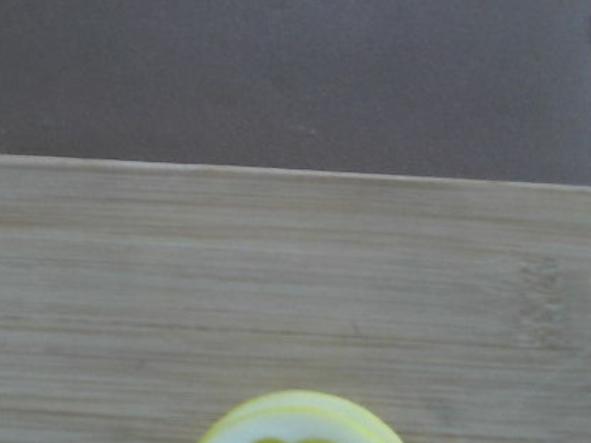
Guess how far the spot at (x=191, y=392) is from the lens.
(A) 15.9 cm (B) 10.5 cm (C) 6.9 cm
A
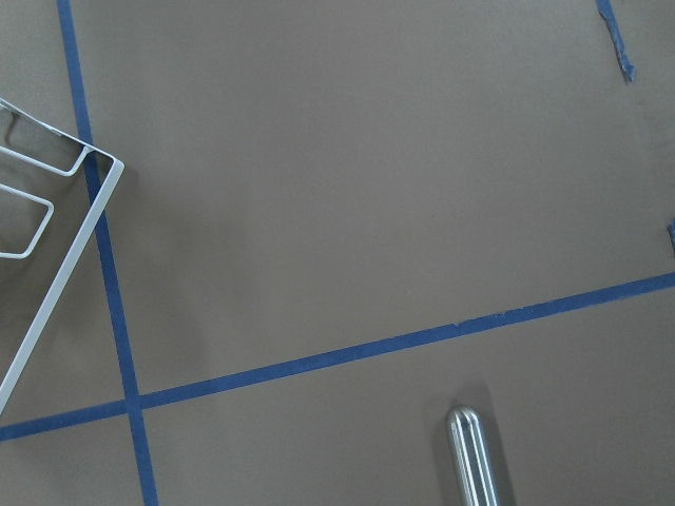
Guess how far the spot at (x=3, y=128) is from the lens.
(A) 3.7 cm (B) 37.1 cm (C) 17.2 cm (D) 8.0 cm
B
